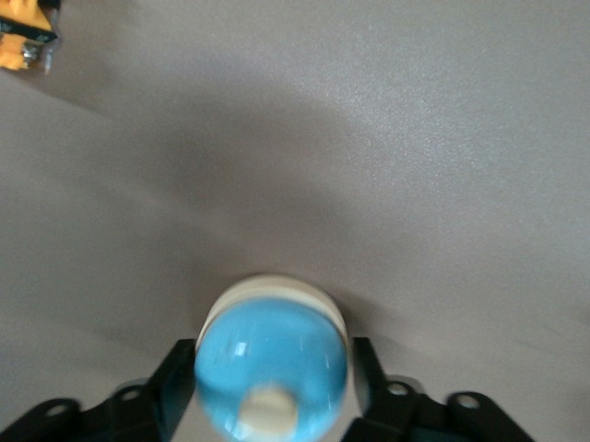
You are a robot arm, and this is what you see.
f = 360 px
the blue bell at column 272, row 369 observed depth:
11.5 cm
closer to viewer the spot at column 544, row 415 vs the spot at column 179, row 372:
the spot at column 179, row 372
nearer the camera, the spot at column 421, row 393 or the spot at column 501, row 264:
the spot at column 421, row 393
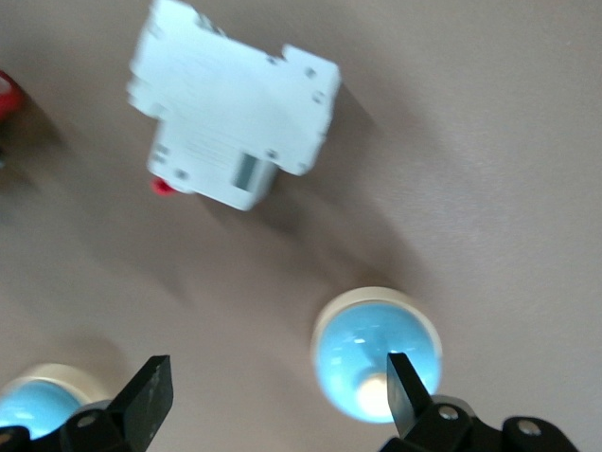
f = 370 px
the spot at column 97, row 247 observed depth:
20.4 cm
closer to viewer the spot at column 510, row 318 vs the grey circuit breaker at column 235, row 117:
the grey circuit breaker at column 235, row 117
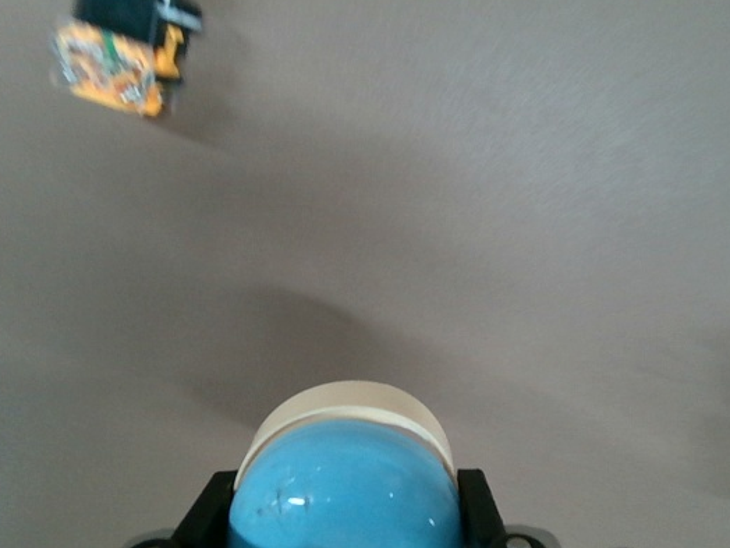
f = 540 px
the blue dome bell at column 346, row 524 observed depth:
11.4 cm
